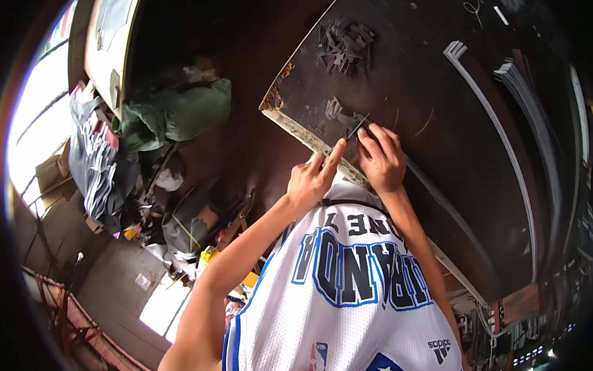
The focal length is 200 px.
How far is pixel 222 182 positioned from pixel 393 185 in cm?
186.5

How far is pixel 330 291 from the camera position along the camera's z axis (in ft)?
0.636

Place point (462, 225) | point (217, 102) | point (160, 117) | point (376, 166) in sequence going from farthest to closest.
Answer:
1. point (217, 102)
2. point (160, 117)
3. point (462, 225)
4. point (376, 166)

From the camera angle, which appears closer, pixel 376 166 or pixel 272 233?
pixel 376 166

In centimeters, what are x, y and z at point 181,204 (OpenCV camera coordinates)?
(-105.3, 17.4, 156.3)

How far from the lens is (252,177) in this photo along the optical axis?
1.824m

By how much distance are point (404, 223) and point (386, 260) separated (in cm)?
14.0

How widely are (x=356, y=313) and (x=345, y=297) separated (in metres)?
0.027

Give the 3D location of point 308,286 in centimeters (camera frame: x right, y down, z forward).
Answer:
(1.1, 10.6, 18.5)

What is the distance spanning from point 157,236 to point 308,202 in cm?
288.2

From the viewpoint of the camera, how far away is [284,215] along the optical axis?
1.227 feet

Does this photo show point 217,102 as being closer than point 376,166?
No

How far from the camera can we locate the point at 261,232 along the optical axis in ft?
1.157

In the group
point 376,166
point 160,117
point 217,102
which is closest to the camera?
point 376,166

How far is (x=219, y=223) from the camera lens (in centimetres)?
161.7

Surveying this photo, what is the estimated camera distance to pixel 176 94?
0.977 m

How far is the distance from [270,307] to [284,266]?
2.75 inches

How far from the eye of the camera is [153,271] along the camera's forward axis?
227.9 cm

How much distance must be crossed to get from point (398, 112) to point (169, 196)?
10.212 ft

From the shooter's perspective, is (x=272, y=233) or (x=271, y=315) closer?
(x=271, y=315)

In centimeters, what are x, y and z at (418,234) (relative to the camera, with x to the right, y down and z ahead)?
(22.9, 9.4, 31.1)

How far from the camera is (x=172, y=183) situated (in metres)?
2.078

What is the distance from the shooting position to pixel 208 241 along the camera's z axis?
147.1cm
